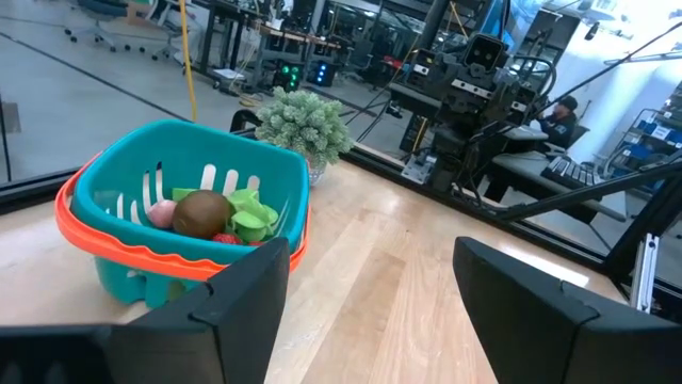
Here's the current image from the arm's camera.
3D dist the point at (x=356, y=27) to the point at (x=434, y=270) (centimeters): 404
farther item, the point at (x=272, y=272) vs the point at (x=166, y=78): point at (x=166, y=78)
est. distance the point at (x=359, y=278) to the point at (x=166, y=78) (centimeters): 393
the point at (x=434, y=270)/the point at (x=359, y=278) closer to camera: point at (x=359, y=278)
sensor-to-point at (x=525, y=155) distance (centimeters): 117
the point at (x=356, y=27) camera depth (centimeters): 396
the point at (x=265, y=45) depth estimate (centimeters): 390
